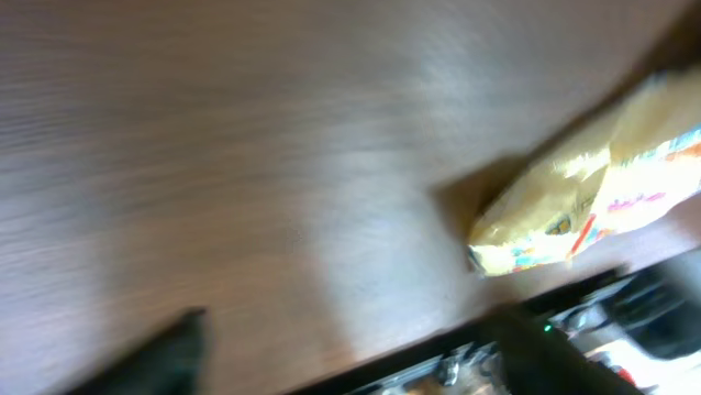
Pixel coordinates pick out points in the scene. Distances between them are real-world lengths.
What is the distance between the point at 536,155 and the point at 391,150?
11.3 centimetres

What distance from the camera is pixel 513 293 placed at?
43.6 centimetres

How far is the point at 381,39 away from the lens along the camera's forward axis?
0.425ft

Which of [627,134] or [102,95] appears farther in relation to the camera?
[627,134]

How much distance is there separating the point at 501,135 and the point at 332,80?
0.367ft

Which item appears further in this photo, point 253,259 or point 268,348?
point 268,348

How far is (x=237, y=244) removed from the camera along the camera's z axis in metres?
0.179

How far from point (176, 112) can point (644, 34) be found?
227 mm

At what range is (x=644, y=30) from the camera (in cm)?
18.1

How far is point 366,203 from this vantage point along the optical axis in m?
0.195

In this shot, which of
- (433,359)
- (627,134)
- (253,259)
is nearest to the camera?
(253,259)

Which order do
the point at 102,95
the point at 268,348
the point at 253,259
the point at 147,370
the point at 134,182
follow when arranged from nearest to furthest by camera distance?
the point at 147,370, the point at 102,95, the point at 134,182, the point at 253,259, the point at 268,348

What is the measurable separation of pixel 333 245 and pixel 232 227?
0.064 metres

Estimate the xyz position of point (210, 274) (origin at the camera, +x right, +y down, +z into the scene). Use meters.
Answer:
(-0.074, 0.041, 0.188)

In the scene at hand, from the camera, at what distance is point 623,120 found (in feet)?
0.703

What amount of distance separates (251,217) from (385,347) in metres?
0.284

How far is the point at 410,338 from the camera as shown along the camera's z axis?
0.404 metres

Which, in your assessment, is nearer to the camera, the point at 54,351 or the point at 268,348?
the point at 54,351

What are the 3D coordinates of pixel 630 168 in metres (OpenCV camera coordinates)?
(0.176, -0.018, 0.222)

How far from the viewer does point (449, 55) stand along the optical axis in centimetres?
14.6

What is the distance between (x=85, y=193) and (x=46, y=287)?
5.8cm

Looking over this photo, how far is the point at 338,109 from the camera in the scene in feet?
0.474

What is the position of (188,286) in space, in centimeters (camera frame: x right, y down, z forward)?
(-8.6, 4.7, 18.9)
